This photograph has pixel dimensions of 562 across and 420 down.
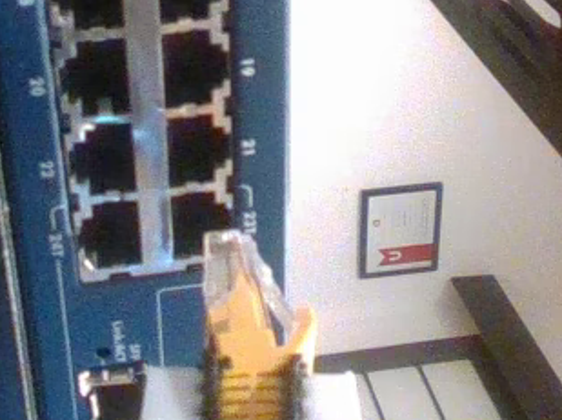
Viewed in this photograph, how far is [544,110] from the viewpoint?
443 mm

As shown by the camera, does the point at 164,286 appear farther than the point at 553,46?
No

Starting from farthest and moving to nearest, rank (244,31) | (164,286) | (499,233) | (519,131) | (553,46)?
1. (499,233)
2. (519,131)
3. (553,46)
4. (164,286)
5. (244,31)

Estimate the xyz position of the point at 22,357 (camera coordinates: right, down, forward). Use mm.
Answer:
(-41, 23, 175)

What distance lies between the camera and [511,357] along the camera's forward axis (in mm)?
3534

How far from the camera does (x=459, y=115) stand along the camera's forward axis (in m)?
3.244

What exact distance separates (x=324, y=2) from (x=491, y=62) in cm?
248.8

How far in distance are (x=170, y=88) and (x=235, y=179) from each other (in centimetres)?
1.9

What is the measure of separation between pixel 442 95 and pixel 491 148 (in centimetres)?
27.6

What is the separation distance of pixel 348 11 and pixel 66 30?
9.390 feet

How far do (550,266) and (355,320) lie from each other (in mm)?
673

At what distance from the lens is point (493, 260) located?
12.013 ft

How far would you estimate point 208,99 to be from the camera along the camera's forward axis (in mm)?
167

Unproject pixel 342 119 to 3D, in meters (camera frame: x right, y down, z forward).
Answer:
(0.178, -0.262, 3.180)

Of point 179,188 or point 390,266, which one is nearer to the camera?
point 179,188

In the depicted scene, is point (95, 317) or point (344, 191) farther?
point (344, 191)

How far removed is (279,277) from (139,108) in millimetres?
40

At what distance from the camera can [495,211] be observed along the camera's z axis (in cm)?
352.9

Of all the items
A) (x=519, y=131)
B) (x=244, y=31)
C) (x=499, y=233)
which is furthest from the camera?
(x=499, y=233)

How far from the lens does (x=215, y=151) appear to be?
0.564ft

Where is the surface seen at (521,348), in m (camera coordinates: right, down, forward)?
(0.760, 0.436, 3.560)

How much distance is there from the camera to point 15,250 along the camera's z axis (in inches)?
6.80

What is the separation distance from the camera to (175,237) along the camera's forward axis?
0.179 metres
